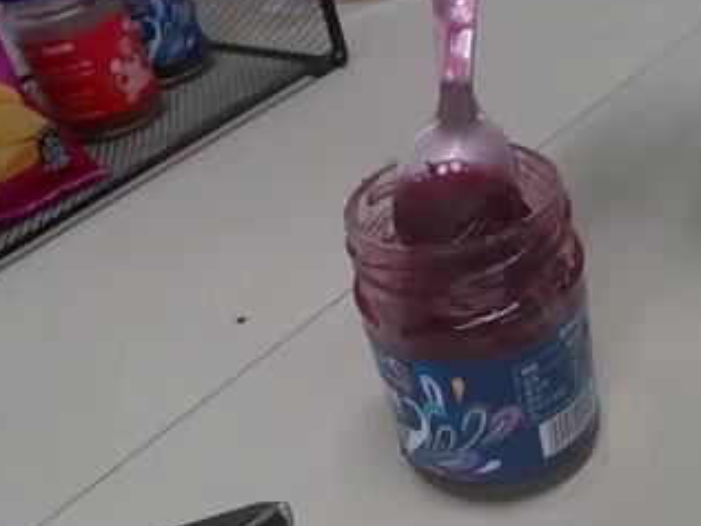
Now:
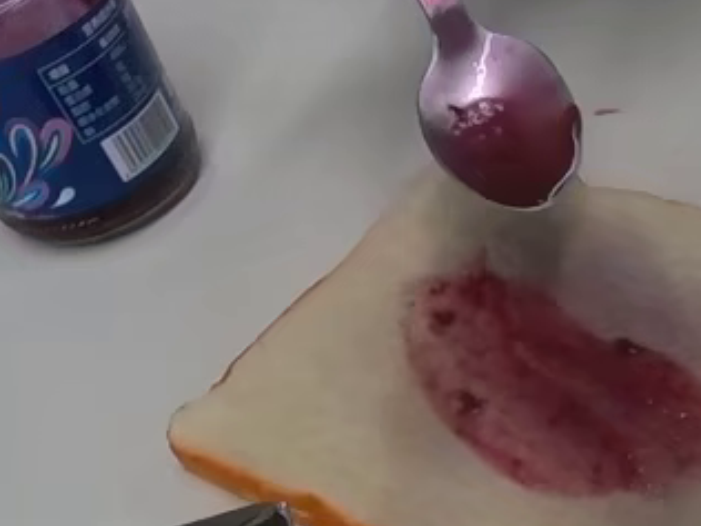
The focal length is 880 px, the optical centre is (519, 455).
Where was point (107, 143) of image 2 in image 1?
[543, 426]
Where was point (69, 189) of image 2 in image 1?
[496, 461]
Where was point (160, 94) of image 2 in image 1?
[591, 377]
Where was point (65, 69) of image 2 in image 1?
[534, 367]
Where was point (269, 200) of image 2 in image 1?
[671, 489]
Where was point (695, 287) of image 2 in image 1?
out of view
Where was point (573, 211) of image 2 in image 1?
out of view
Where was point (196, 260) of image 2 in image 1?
out of view
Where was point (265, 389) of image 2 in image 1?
out of view
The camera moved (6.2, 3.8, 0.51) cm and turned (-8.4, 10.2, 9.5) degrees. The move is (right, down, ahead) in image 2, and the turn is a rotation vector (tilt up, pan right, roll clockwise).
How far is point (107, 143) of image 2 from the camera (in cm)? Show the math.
Match in image 1: (543, 426)
Lens distortion: small
Corrected for the turn = (543, 426) rotated by (8.4, -10.2, -9.5) degrees = (369, 304)
Shift in x = 369 − 107 = 262 px
Pixels from centre = 369 − 519 = -150 px
Depth = (focal length × move right − pixels from centre × move ahead) ÷ shift = (880 × 6.2 − (-150) × 0.51) ÷ 262 = (5456 − (-76.5)) ÷ 262 = 5532.5 ÷ 262 = 21.1 cm
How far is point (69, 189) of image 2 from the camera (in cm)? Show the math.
Match in image 1: (496, 461)
Lens distortion: small
Corrected for the turn = (496, 461) rotated by (8.4, -10.2, -9.5) degrees = (327, 347)
Shift in x = 327 − 69 = 258 px
Pixels from centre = 327 − 519 = -192 px
Depth = (focal length × move right − pixels from centre × move ahead) ÷ shift = (880 × 6.2 − (-192) × 0.51) ÷ 258 = (5456 − (-97.92)) ÷ 258 = 5553.92 ÷ 258 = 21.5 cm
